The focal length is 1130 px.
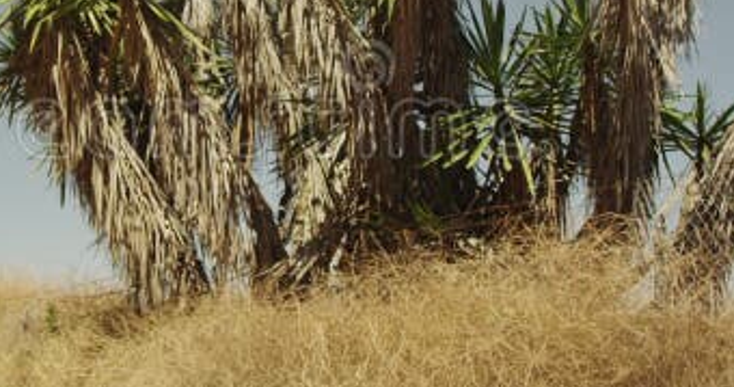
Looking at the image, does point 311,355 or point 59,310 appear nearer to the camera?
point 311,355

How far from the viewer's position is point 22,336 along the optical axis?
13.4 metres

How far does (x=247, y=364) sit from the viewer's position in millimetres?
8111

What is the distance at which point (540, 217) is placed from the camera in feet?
39.6

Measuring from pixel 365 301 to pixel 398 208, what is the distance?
11.3 ft

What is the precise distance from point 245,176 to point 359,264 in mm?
1883

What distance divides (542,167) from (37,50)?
226 inches

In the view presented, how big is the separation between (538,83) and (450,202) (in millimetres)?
1606

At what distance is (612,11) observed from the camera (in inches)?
463

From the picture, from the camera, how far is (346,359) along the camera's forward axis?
7.78 meters

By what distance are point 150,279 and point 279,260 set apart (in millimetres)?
1540

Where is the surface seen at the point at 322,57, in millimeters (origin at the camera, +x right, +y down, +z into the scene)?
(-479, -1470, 12159)

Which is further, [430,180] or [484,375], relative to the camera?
[430,180]

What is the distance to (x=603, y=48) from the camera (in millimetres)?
11830

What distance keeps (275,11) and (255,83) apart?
0.96m

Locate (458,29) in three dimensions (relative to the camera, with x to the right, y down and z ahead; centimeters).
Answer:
(102, -185, 1280)

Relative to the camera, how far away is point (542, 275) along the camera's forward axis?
8.31m

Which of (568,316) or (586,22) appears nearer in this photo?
(568,316)

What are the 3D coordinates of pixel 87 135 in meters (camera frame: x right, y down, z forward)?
(-3.05, -0.63, 12.07)

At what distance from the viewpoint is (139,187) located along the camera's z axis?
12.1 metres

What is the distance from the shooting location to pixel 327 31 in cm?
1215
